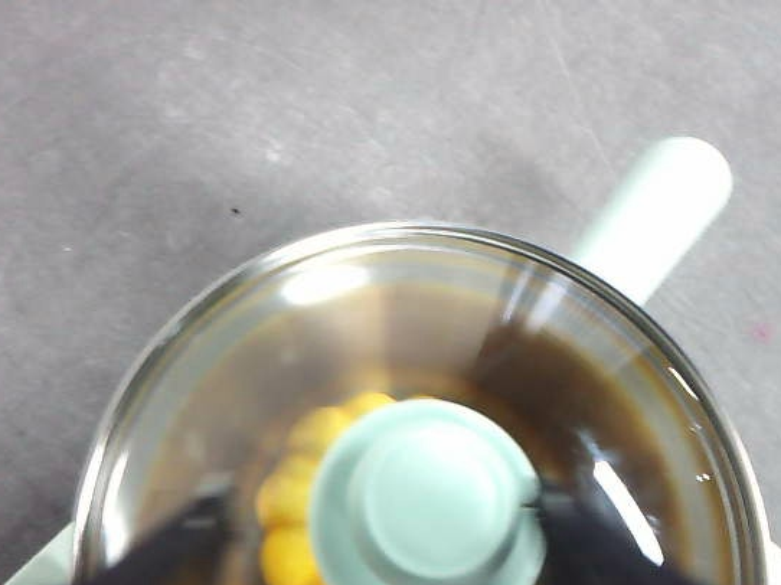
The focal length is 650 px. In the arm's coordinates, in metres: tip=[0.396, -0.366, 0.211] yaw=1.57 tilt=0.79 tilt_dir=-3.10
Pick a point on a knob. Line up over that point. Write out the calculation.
Knob: at (430, 519)
Where the gripper would land: (389, 503)
Gap right in the picture ~ 0.007 m
Gap up in the picture ~ -0.005 m
Picture right, in the arm's axes = (cos(yaw), sin(yaw)) = (cos(1.57), sin(1.57)) = (0.001, 1.000)
Picture up, in the arm's axes = (-sin(yaw), cos(yaw)) = (-1.000, 0.001)
Move = gap right * picture right + gap up * picture up = 0.007 * (0.001, 1.000) + (-0.005) * (-1.000, 0.001) = (0.005, 0.007) m
Target = tip + move = (0.396, -0.366) + (0.005, 0.007) = (0.401, -0.359) m
Length of the move = sqrt(0.005**2 + 0.007**2) = 0.009 m
Lined up to begin with (within 0.02 m)? 0.009 < 0.02, so yes
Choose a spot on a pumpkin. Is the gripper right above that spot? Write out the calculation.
Pumpkin: at (288, 555)
Where the gripper would land: (389, 503)
Gap right in the picture ~ -0.025 m
Gap up in the picture ~ -0.005 m
Picture right, in the arm's axes = (cos(yaw), sin(yaw)) = (cos(1.57), sin(1.57)) = (0.001, 1.000)
Picture up, in the arm's axes = (-sin(yaw), cos(yaw)) = (-1.000, 0.001)
Move = gap right * picture right + gap up * picture up = -0.025 * (0.001, 1.000) + (-0.005) * (-1.000, 0.001) = (0.005, -0.025) m
Target = tip + move = (0.396, -0.366) + (0.005, -0.025) = (0.401, -0.391) m
Length of the move = sqrt(0.005**2 + (-0.025)**2) = 0.025 m
Lined up (within 0.02 m)? 0.025 >= 0.02, so no
